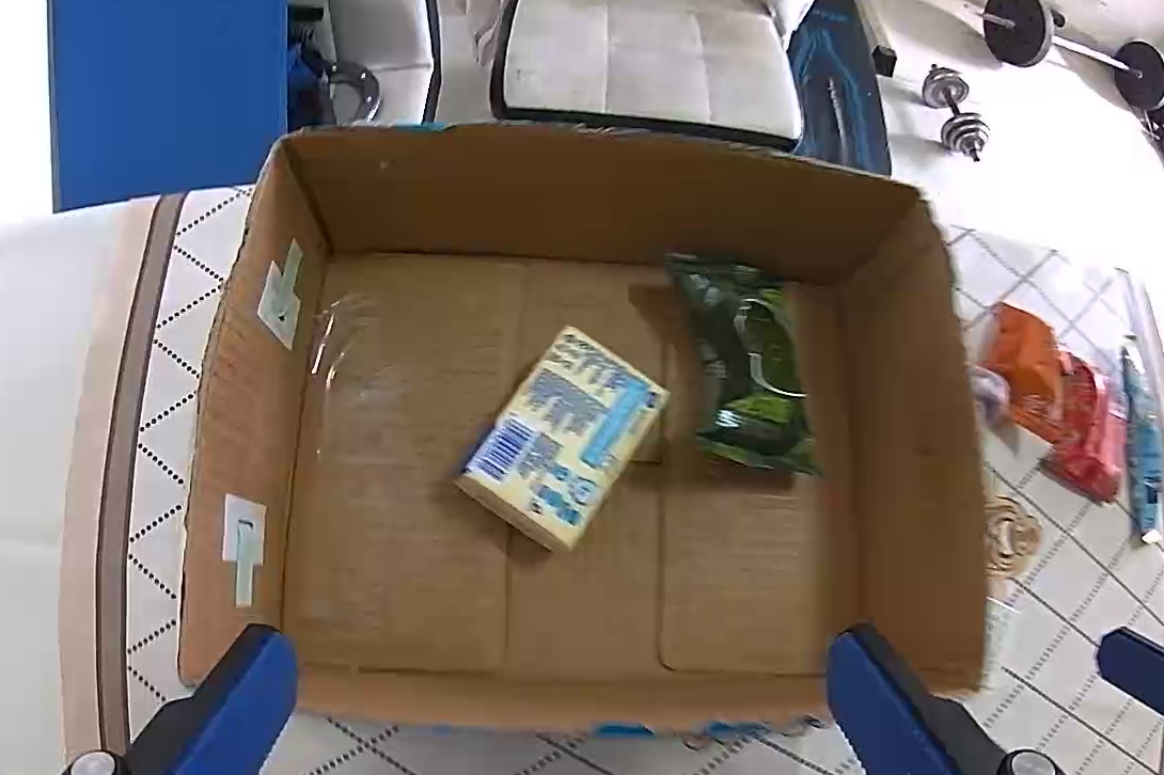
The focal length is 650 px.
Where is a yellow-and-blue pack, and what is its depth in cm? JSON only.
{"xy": [564, 437], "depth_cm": 30.9}
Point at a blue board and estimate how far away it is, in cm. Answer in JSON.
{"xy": [168, 52], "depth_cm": 54.1}
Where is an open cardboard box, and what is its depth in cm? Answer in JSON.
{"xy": [905, 310], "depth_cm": 31.6}
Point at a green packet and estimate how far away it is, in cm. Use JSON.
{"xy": [749, 364], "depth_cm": 31.5}
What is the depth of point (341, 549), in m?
0.331
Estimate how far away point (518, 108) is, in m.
0.787
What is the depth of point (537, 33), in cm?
80.6
